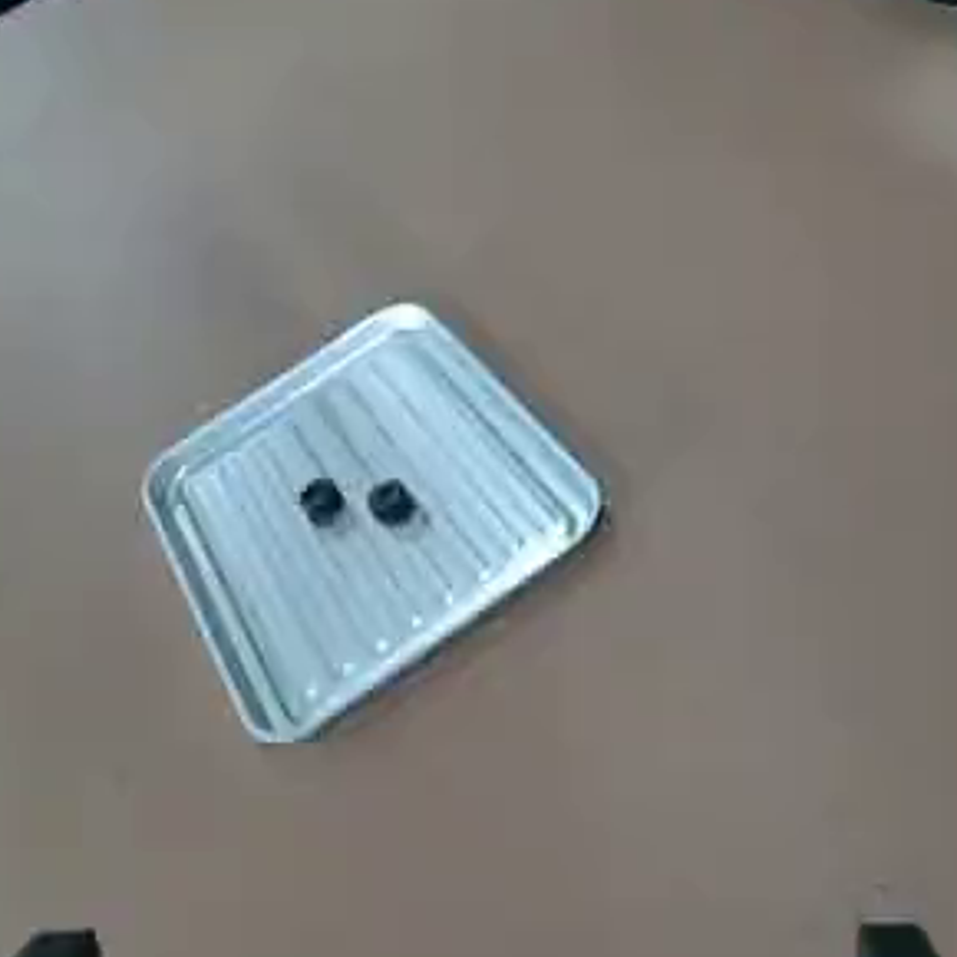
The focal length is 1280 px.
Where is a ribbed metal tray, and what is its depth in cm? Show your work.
Position in the image: (311, 608)
Endpoints: (198, 623), (515, 397)
Size in pixels = sqrt((515 - 198)^2 + (623 - 397)^2) = 389 px
True size ≈ 20.1 cm
Distance from the camera = focal length * true size / size in pixels = 1280 * 20.1 / 389 = 66.1 cm
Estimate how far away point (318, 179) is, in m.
0.946
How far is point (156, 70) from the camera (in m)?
1.214
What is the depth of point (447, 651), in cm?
59.2
